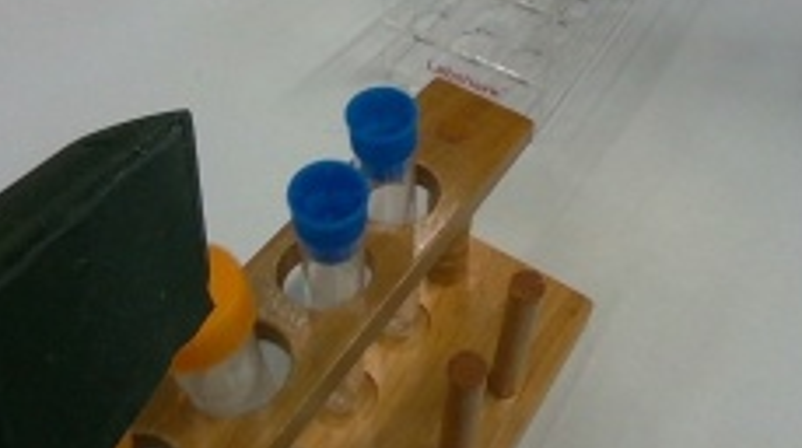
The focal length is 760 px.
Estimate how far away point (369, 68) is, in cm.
36.5
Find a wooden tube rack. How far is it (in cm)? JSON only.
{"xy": [397, 411], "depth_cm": 23.1}
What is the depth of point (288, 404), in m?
0.16
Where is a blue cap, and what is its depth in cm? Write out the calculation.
Location: (327, 190)
Edge pixels: (327, 162), (327, 260)
Span in pixels = 260 - 162 = 98 px
Physical span ~ 2.0 cm
Distance = focal length * physical span / span in pixels = 760 * 2.0 / 98 = 15.5 cm
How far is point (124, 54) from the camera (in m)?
0.36
